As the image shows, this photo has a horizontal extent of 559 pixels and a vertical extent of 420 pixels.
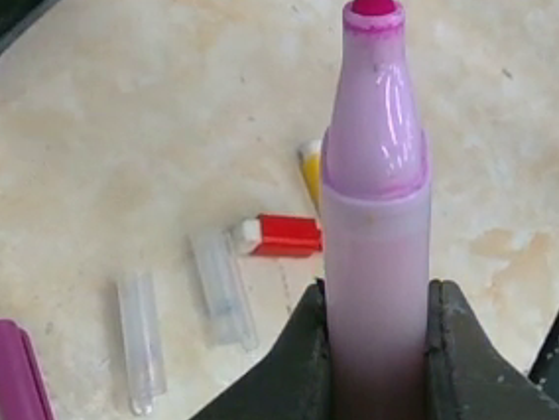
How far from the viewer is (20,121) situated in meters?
0.303

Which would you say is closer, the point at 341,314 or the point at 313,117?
the point at 341,314

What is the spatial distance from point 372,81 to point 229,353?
8.29 inches

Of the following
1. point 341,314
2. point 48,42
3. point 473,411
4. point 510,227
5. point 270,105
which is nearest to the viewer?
point 473,411

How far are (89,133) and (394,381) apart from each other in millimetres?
217

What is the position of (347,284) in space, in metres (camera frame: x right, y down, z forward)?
(0.009, 0.010, 0.111)

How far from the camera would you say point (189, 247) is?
309mm

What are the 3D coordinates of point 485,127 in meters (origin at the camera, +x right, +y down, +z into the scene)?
(0.101, -0.040, 0.406)

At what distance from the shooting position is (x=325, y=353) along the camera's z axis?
0.113 metres

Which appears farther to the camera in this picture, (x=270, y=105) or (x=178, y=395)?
(x=270, y=105)

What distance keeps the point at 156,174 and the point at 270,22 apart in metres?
0.098

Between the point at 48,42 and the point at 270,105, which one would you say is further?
the point at 270,105

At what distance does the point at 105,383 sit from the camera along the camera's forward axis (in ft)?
0.905

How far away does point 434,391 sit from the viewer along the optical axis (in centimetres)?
10.1

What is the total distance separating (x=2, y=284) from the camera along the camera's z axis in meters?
0.276

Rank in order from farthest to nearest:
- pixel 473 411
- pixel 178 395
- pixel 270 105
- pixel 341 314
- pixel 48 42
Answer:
1. pixel 270 105
2. pixel 48 42
3. pixel 178 395
4. pixel 341 314
5. pixel 473 411

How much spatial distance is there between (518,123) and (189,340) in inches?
8.46

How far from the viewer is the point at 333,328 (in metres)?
0.117

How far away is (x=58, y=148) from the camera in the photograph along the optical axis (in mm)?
304

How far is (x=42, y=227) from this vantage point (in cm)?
29.0

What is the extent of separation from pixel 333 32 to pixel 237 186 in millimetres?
103

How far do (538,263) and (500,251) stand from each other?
0.022 meters

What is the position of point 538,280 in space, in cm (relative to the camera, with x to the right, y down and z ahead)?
(11.8, 3.2, 37.7)
